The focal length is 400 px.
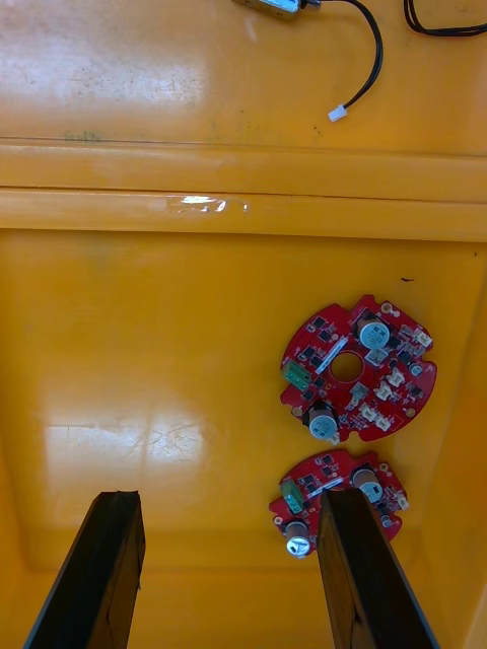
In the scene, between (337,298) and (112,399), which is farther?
(112,399)

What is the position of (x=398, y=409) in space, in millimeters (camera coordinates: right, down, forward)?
(101, 58, 245)

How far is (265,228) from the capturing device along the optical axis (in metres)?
0.155

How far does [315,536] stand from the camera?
0.285 meters

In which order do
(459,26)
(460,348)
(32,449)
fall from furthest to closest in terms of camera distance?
(32,449)
(460,348)
(459,26)

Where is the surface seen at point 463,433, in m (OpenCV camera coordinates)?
(0.147, 0.077, 0.254)

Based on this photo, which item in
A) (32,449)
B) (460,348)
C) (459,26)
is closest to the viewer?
(459,26)

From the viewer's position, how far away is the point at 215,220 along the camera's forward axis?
0.154 metres

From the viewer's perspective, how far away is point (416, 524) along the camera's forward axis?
0.297 m

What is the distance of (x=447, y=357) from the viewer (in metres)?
0.250

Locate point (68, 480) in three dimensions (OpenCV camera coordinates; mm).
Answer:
(-116, 117, 278)

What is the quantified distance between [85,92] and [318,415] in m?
0.213

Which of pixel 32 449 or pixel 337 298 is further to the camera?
pixel 32 449

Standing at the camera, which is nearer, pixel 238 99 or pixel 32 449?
pixel 238 99

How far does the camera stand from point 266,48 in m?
0.189

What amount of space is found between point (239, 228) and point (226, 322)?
0.092 metres

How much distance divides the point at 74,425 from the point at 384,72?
27.2cm

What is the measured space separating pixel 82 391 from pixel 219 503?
12.8 centimetres

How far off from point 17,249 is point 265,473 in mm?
213

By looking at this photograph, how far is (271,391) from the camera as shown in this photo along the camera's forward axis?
0.839 feet

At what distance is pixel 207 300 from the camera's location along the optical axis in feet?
0.765

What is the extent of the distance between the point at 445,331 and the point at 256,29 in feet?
0.644

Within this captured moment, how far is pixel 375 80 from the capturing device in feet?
0.640
